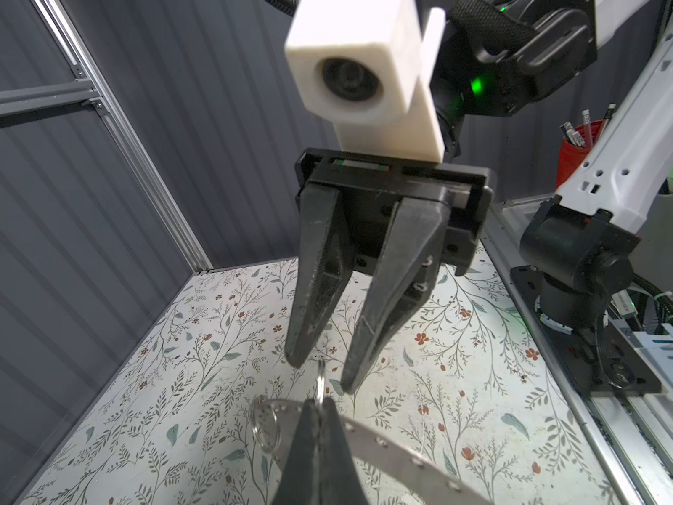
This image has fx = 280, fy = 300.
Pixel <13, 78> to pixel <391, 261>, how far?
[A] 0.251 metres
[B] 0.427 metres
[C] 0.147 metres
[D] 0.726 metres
[D] 0.726 metres
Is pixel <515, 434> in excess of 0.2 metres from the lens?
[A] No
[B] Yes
[B] Yes
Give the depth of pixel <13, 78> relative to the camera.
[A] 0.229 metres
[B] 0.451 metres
[B] 0.451 metres
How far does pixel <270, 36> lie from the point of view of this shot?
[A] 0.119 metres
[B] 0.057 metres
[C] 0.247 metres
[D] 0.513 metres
[D] 0.513 metres
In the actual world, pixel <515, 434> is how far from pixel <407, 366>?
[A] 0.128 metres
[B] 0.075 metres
[A] 0.128 metres
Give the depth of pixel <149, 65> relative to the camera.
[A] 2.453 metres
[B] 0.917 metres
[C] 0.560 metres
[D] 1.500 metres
[C] 0.560 metres
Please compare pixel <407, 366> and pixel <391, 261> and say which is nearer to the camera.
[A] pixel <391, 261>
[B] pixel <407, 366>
[A] pixel <391, 261>
